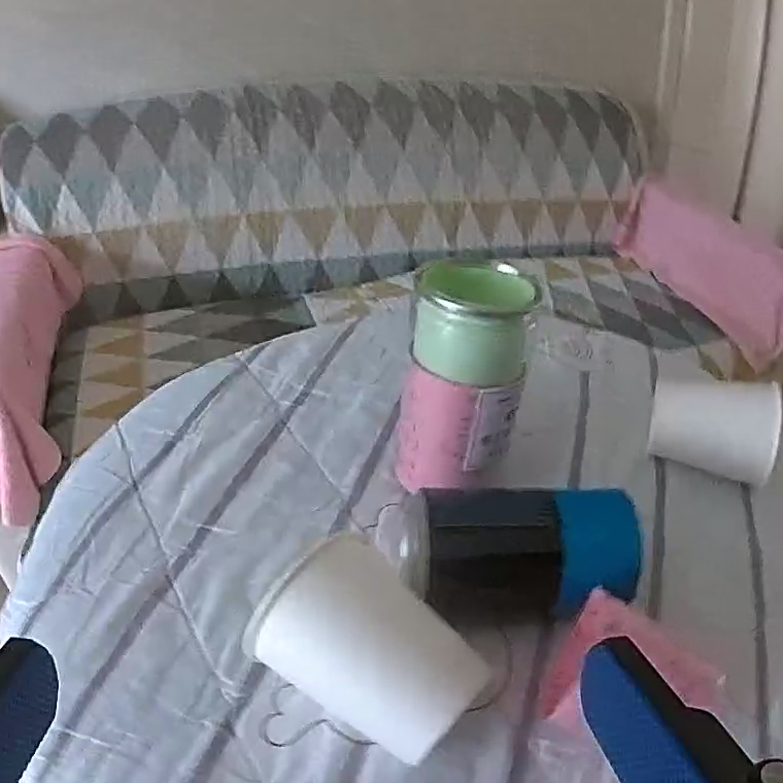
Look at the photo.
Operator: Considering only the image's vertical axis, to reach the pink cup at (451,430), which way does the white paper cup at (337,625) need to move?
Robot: Up
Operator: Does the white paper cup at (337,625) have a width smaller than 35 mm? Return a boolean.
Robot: False
